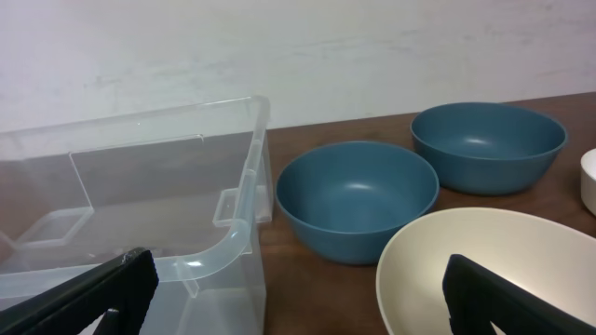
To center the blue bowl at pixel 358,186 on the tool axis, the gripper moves 8.1 cm right and 11.7 cm down.
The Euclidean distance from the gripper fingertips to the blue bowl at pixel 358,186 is 31.2 cm.
